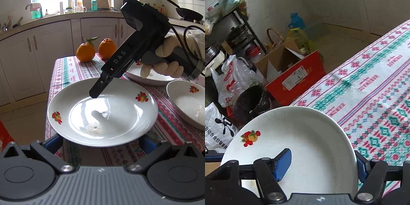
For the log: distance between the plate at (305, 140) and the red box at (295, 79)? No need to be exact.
around 24 in
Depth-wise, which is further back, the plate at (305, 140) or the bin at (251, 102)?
the bin
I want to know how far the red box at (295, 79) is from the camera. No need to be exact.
around 29 in
